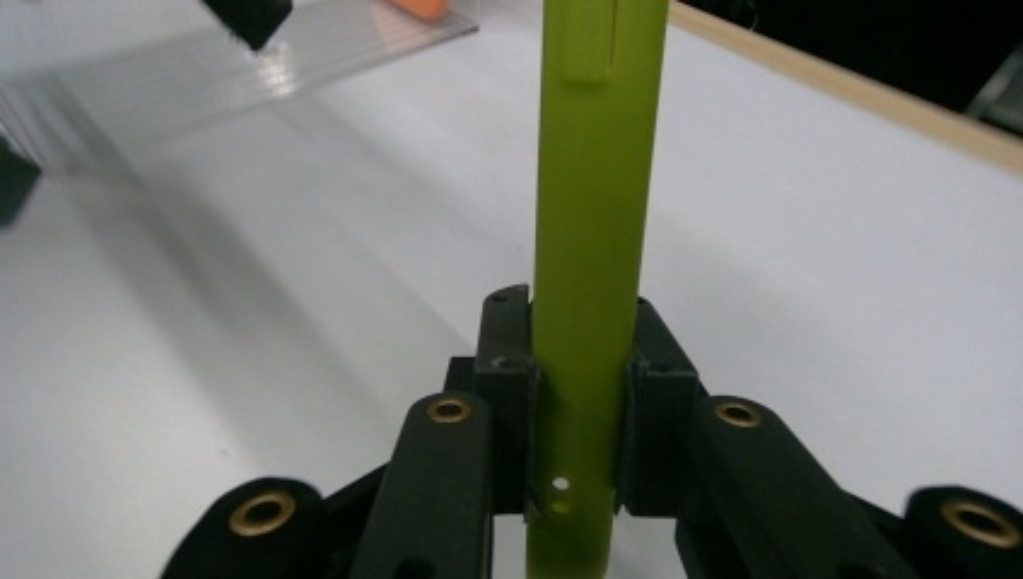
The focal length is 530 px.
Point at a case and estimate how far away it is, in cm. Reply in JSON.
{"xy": [597, 182], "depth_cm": 6.9}
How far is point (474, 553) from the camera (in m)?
0.047
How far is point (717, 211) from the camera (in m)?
0.237
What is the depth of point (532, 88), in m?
0.294
